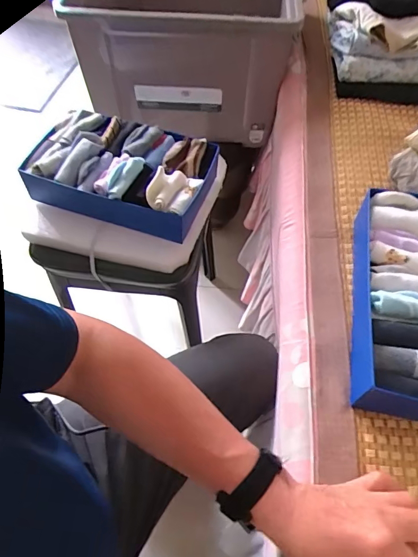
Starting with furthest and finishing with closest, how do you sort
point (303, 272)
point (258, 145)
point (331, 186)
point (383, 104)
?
1. point (258, 145)
2. point (383, 104)
3. point (331, 186)
4. point (303, 272)

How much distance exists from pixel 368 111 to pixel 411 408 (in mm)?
619

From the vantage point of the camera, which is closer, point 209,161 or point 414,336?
point 414,336

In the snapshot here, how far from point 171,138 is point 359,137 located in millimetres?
358

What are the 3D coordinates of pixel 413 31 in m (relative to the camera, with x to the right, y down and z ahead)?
(0.413, -0.499, 0.810)

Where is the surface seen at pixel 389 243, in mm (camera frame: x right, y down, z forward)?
(245, -48, 544)

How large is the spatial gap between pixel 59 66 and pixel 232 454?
235.5 centimetres

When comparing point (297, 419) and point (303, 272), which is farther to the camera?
point (303, 272)

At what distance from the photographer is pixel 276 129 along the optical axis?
1.012 metres

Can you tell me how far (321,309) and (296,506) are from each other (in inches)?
10.75

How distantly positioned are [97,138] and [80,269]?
0.233m

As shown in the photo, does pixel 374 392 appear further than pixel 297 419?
No

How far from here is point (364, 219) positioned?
0.583m

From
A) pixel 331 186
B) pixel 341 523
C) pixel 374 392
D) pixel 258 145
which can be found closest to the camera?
pixel 341 523

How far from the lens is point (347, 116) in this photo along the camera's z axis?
0.793 m

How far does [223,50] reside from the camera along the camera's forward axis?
0.800 m

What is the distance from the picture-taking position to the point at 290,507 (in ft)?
1.159

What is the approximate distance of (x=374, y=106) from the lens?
32.49 inches

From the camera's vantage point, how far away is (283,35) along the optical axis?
82.1cm

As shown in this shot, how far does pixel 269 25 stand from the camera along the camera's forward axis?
0.771 m

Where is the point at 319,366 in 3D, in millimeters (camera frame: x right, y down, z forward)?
(139, 111, 505)

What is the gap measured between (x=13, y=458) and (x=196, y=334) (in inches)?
16.55

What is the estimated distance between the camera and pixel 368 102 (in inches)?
32.85
